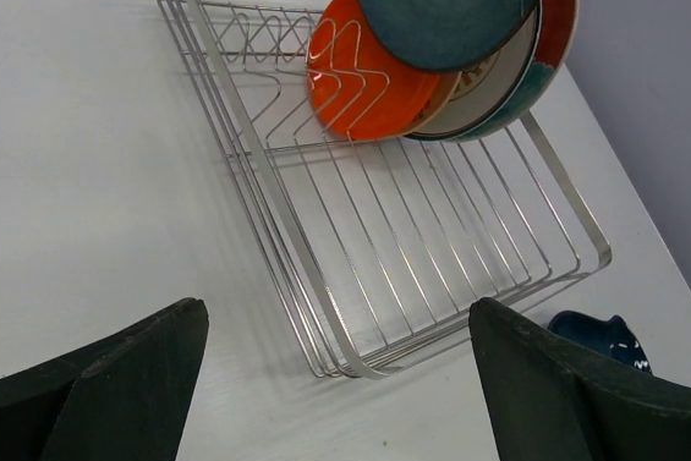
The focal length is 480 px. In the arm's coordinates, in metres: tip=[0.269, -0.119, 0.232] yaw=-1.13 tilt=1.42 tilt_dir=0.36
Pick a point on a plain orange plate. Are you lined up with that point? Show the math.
Plain orange plate: pixel (368, 94)
Going straight down, the gripper lands at: (201, 419)
Offset right in the image ≈ 0.096 m
Offset up in the image ≈ 0.286 m
Image right, in the arm's axes = (cos(yaw), sin(yaw)) = (cos(-1.13), sin(-1.13)) = (0.427, -0.904)
Image up, in the arm's axes = (-sin(yaw), cos(yaw)) = (0.904, 0.427)
Move = offset right · image right + offset up · image up = 0.096 · (0.427, -0.904) + 0.286 · (0.904, 0.427) = (0.300, 0.035) m
Target = tip + move = (0.269, -0.119) + (0.300, 0.035) = (0.569, -0.084) m
Length of the move = √(0.300² + 0.035²) = 0.302 m
Lined up (within 0.02 m)? 0.302 ≥ 0.02, so no
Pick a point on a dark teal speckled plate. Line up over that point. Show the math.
Dark teal speckled plate: pixel (442, 9)
Going straight down, the gripper lands at: (201, 419)
Offset right in the image ≈ 0.107 m
Offset up in the image ≈ 0.288 m
Image right, in the arm's axes = (cos(yaw), sin(yaw)) = (cos(-1.13), sin(-1.13)) = (0.427, -0.904)
Image up, in the arm's axes = (-sin(yaw), cos(yaw)) = (0.904, 0.427)
Move = offset right · image right + offset up · image up = 0.107 · (0.427, -0.904) + 0.288 · (0.904, 0.427) = (0.306, 0.026) m
Target = tip + move = (0.269, -0.119) + (0.306, 0.026) = (0.575, -0.093) m
Length of the move = √(0.306² + 0.026²) = 0.307 m
Lined up before the move (within 0.02 m)? 0.307 ≥ 0.02, so no
